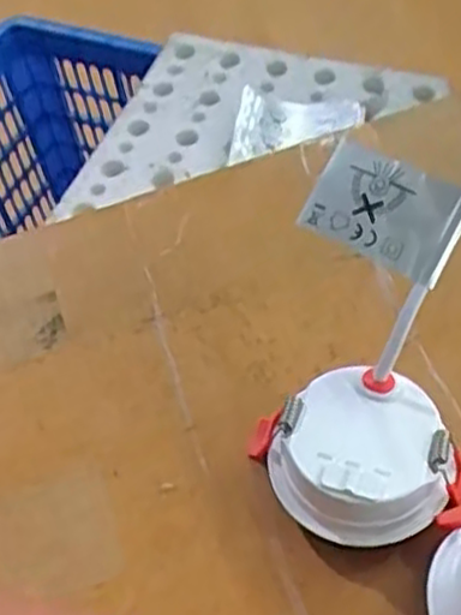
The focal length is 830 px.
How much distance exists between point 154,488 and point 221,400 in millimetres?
47

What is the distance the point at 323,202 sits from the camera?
1.043 ft

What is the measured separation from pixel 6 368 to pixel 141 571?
111 millimetres

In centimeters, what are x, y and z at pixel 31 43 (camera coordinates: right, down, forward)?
(-25.9, -34.5, 110.4)

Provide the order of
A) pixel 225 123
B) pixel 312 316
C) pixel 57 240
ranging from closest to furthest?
pixel 312 316 < pixel 57 240 < pixel 225 123

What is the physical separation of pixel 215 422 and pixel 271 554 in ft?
0.198

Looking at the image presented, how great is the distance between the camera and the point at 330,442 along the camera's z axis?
0.310 metres

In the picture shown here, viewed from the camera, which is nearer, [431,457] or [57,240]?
[431,457]

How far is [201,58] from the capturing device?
102.1cm

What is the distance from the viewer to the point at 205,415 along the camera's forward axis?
0.353 metres

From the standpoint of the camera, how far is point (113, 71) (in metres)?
1.157

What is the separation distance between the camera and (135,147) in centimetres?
96.3

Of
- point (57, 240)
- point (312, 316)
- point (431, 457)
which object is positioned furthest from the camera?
point (57, 240)

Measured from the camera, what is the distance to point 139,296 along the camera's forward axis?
386 mm

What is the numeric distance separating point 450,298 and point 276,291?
8.0 cm

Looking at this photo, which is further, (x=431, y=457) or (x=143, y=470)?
(x=143, y=470)

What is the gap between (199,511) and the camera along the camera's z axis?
0.332 m

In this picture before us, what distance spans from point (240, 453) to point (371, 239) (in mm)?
103

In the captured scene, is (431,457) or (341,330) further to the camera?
(341,330)

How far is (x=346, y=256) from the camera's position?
0.388 metres

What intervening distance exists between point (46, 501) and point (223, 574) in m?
0.077

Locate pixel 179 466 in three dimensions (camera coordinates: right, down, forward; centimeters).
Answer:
(-2.0, 6.5, 34.1)

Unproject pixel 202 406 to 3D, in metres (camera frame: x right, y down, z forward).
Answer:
(-0.012, 0.042, 0.356)
